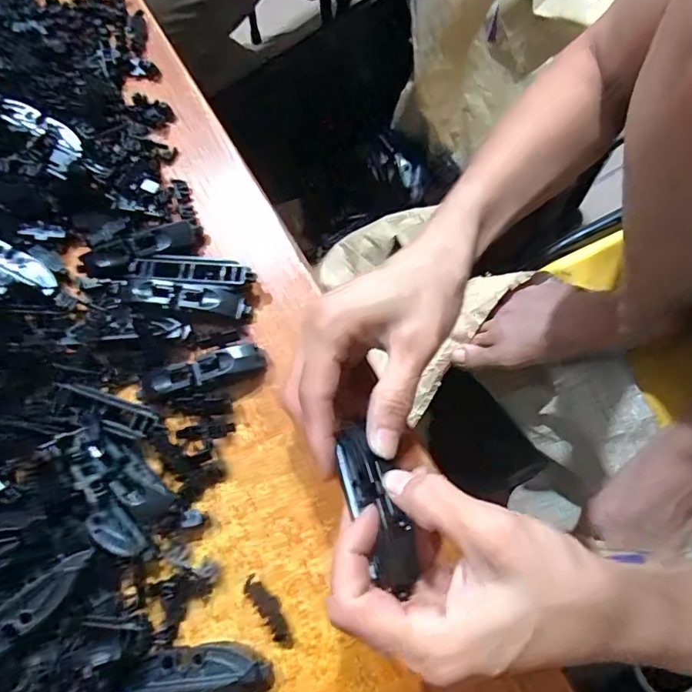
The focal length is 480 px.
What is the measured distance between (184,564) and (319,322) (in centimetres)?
15.8

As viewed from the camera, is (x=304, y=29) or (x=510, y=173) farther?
(x=304, y=29)

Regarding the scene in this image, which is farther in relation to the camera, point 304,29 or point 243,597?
point 304,29

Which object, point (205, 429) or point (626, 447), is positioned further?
point (626, 447)

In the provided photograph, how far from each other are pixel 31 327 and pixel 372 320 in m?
0.23

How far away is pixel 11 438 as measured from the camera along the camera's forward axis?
28.8 centimetres

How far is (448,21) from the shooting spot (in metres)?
0.71

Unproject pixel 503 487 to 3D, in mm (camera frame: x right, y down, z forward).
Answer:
(220, 197, 669)

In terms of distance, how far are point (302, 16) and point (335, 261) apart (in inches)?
29.17

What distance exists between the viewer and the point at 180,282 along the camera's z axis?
29.8 cm

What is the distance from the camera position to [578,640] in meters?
0.17

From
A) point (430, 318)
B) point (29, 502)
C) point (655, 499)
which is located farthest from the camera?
point (655, 499)

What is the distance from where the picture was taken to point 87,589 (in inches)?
10.35

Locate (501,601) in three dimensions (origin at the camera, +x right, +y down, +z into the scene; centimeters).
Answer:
(5.6, 9.1, 17.1)

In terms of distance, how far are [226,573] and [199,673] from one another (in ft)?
0.15

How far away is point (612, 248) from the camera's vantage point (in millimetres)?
467

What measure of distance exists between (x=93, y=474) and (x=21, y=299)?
0.12 metres

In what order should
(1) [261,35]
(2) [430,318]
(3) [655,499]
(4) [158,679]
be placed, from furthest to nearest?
(1) [261,35]
(3) [655,499]
(4) [158,679]
(2) [430,318]

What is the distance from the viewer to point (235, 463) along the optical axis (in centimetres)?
28.4

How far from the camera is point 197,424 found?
29.2 cm

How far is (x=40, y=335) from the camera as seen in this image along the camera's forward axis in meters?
0.31

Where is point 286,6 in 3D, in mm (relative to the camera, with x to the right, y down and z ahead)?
(-128, -740, 1042)

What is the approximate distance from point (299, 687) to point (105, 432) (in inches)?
6.77
